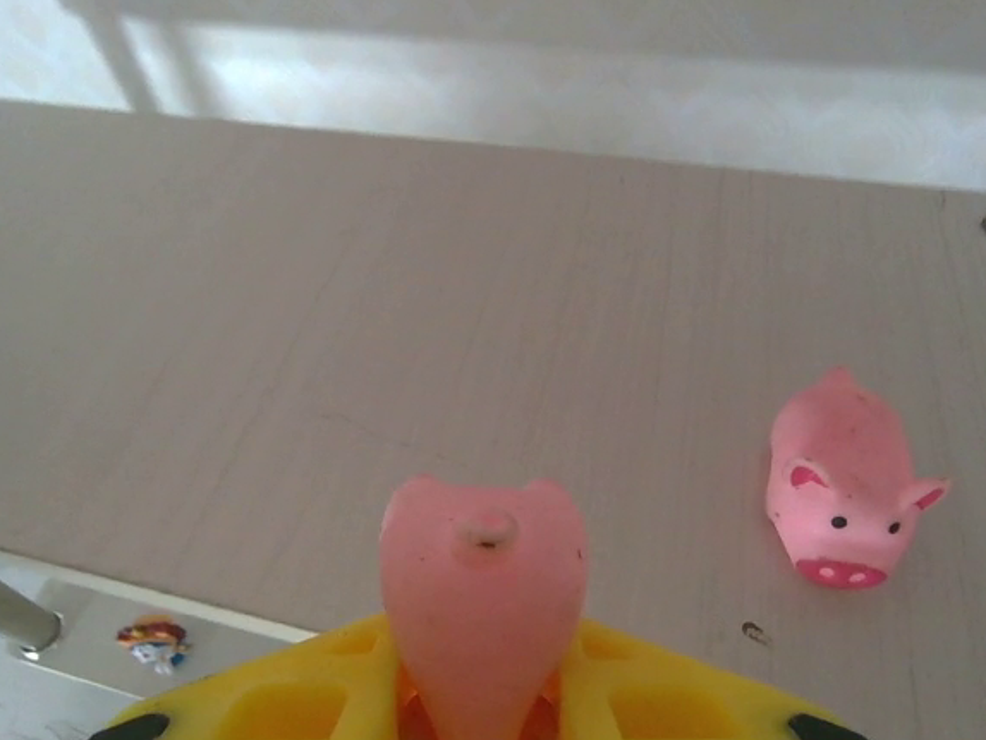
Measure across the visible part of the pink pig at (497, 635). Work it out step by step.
Actual span ≈ 2.1 cm
Edge pixels: (392, 635), (572, 635)
Span in the image = 572 − 392 = 180 px
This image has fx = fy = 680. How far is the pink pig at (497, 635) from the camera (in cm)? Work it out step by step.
Depth = focal length × actual span / span in the image = 680 × 2.1 / 180 = 7.9 cm
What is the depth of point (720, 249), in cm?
22.7
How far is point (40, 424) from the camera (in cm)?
20.0
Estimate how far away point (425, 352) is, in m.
0.208
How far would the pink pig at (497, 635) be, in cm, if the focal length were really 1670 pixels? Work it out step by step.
Depth = focal length × actual span / span in the image = 1670 × 2.1 / 180 = 19.5 cm
